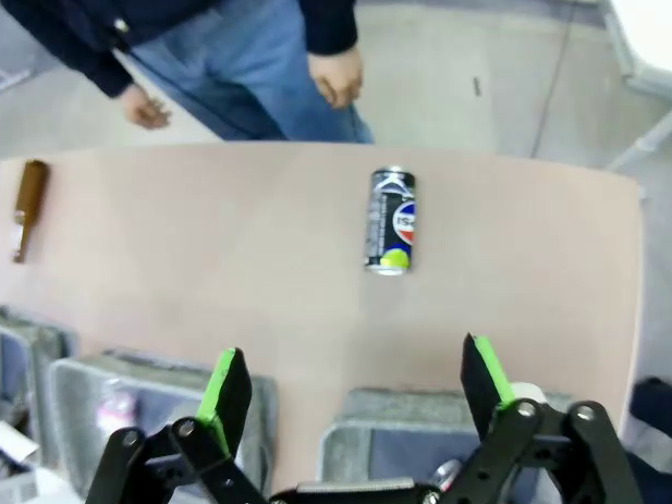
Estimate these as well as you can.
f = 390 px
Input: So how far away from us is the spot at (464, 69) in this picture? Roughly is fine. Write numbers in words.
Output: fifty-five inches
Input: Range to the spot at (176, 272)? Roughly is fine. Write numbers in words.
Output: twenty inches
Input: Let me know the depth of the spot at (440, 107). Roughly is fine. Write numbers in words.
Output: fifty-five inches
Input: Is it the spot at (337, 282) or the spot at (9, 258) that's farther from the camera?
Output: the spot at (9, 258)
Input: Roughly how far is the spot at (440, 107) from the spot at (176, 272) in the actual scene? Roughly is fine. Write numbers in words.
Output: forty-eight inches
